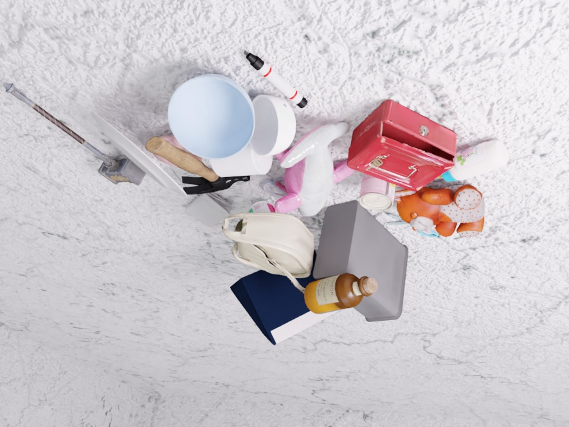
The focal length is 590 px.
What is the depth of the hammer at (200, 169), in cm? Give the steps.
Opposite edges: (149, 138), (245, 181)
Real span across the view ≈ 20.1 cm
Span in the image = √((245 - 149)² + (181 - 138)²) = 105 px
Distance from the camera = focal length × real span / span in the image = 590 × 20.1 / 105 = 112.9 cm
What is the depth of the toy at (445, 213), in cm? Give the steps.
Opposite edges: (396, 210), (484, 203)
Real span across the view ≈ 17.4 cm
Span in the image = √((484 - 396)² + (210 - 203)²) = 88 px
Distance from the camera = focal length × real span / span in the image = 590 × 17.4 / 88 = 116.7 cm
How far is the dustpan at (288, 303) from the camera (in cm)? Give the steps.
Opposite edges: (257, 271), (300, 331)
Real span across the view ≈ 18.4 cm
Span in the image = √((300 - 257)² + (331 - 271)²) = 74 px
Distance from the camera = focal length × real span / span in the image = 590 × 18.4 / 74 = 146.7 cm
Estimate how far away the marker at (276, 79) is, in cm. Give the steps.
Opposite edges: (244, 52), (305, 106)
Real span across the view ≈ 13.6 cm
Span in the image = √((305 - 244)² + (106 - 52)²) = 81 px
Distance from the camera = focal length × real span / span in the image = 590 × 13.6 / 81 = 99.1 cm
